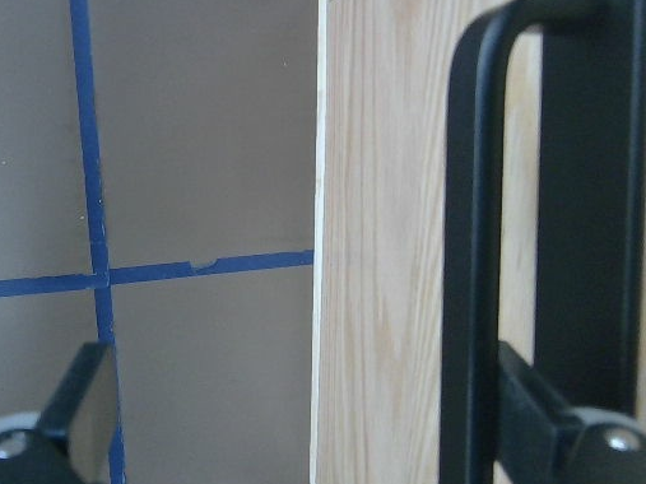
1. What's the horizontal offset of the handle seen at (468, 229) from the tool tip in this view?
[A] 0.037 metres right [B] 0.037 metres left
A
